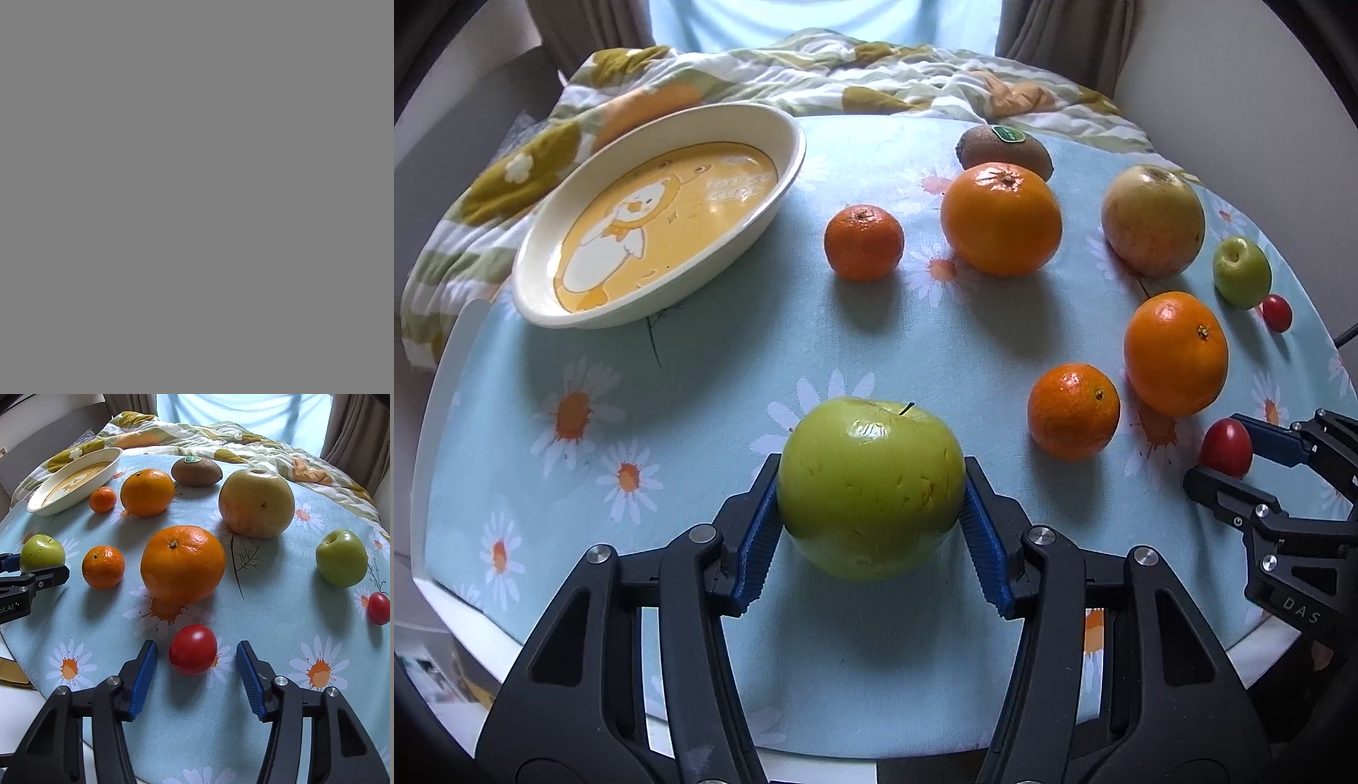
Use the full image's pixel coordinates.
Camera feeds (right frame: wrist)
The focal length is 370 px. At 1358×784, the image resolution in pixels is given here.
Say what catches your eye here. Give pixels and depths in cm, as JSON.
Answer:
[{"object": "big green apple", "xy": [871, 488], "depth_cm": 8.3}]

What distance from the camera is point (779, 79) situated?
2.063 feet

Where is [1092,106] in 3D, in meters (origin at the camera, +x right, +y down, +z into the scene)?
(0.597, -0.718, 0.691)

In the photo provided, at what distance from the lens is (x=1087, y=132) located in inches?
24.12

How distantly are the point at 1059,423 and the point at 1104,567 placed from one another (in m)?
0.058

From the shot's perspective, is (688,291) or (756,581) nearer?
(756,581)

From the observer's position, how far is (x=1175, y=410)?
0.123 m

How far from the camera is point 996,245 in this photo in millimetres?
146

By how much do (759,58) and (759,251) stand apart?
83.0 centimetres

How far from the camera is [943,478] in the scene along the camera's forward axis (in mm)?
92

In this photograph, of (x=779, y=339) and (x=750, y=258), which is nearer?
(x=779, y=339)

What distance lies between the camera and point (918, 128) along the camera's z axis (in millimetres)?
245

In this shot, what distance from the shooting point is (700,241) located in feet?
0.580

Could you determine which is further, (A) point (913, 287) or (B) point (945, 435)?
(A) point (913, 287)

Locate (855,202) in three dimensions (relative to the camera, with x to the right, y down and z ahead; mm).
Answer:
(-11, -96, 199)

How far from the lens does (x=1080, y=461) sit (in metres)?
0.134

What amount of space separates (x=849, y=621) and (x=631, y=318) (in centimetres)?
15.3

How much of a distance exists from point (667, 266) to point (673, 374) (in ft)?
0.209
